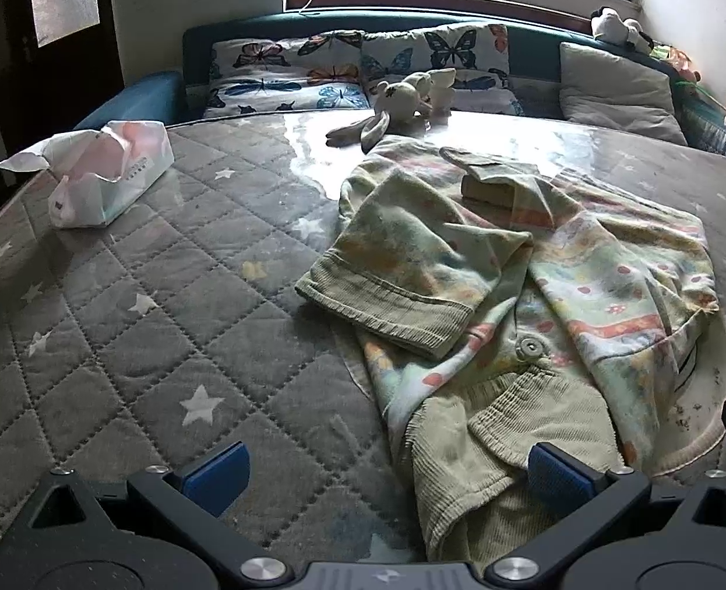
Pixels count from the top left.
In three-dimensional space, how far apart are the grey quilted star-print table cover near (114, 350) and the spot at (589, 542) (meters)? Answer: Best guess: 0.260 m.
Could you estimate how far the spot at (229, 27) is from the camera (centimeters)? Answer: Estimated at 146.1 cm.
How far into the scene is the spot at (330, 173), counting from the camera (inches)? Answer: Close to 15.4 in.
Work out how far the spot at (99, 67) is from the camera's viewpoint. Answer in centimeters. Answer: Depth: 165.8 cm.
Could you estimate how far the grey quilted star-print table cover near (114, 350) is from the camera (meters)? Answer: Roughly 0.233 m from the viewpoint.
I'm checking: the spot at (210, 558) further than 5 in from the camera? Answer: no
